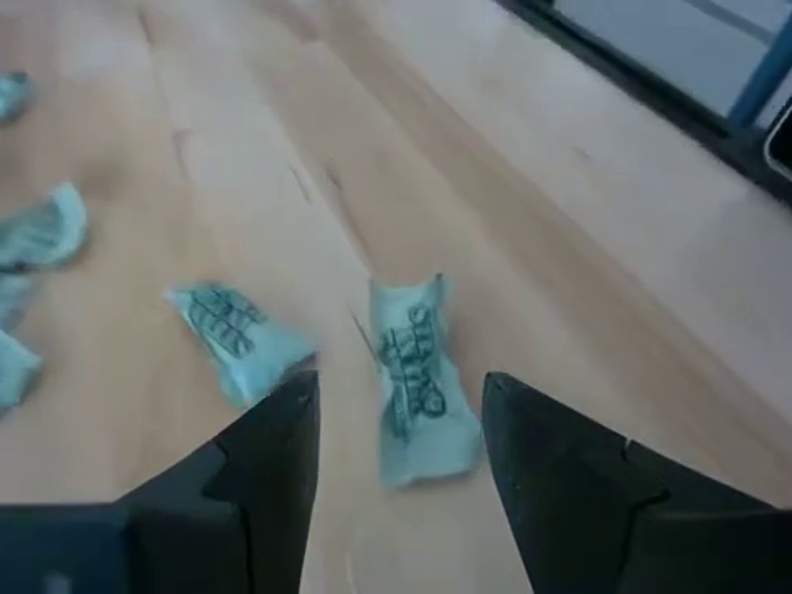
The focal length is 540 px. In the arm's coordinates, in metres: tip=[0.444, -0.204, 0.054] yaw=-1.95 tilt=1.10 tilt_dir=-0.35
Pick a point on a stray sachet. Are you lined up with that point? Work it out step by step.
Stray sachet: pixel (428, 421)
Going straight down, the gripper lands at: (403, 468)
Gap right in the picture ~ 0.007 m
Gap up in the picture ~ 0.012 m
Picture right, in the arm's axes = (cos(yaw), sin(yaw)) = (cos(-1.95), sin(-1.95)) = (-0.370, -0.929)
Picture up, in the arm's axes = (-sin(yaw), cos(yaw)) = (0.929, -0.370)
Move = gap right * picture right + gap up * picture up = 0.007 * (-0.370, -0.929) + 0.012 * (0.929, -0.370) = (0.009, -0.011) m
Goal = tip + move = (0.444, -0.204) + (0.009, -0.011) = (0.453, -0.215) m
Distance to move = sqrt(0.009**2 + (-0.011)**2) = 0.014 m
Lined up (within 0.02 m)? 0.014 < 0.02, so yes
